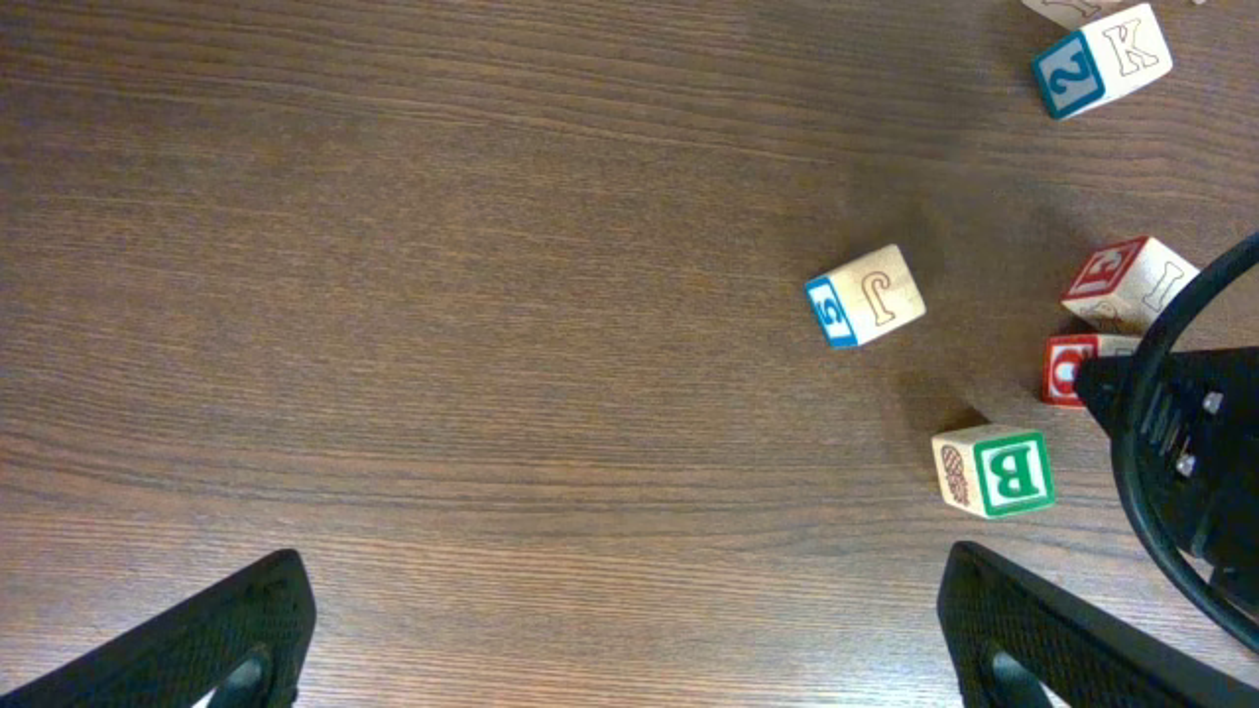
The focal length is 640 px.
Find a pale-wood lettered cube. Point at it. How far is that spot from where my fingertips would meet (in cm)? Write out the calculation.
Where the fingertips would meet: at (625, 582), depth ≈ 9.5 cm
Pale-wood lettered cube: at (868, 301), depth ≈ 24.5 cm
Ahead = object depth − fingertip depth = 24.5 − 9.5 = 15.0 cm
Right of the fingertips ≈ 9.2 cm
Down from the fingertips ≈ -5.5 cm
Total distance = √(ahead² + right² + down²) = √(15.0² + 9.2² + (-5.5)²) = 18.4 cm
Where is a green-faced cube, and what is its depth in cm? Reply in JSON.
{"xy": [994, 472], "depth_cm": 24.6}
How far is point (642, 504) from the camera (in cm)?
26.8
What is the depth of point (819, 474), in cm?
27.2
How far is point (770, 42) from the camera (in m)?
0.278
